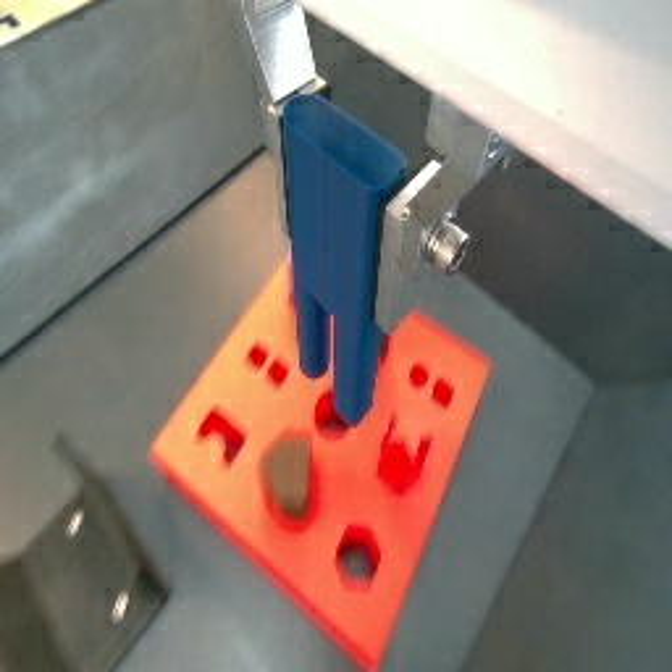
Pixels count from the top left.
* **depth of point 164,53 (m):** 0.54
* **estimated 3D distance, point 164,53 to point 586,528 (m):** 0.62
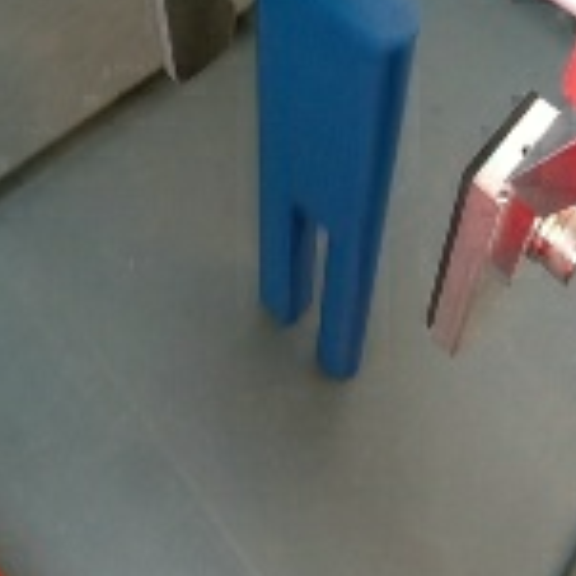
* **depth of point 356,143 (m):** 0.13
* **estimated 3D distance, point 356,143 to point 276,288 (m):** 0.07
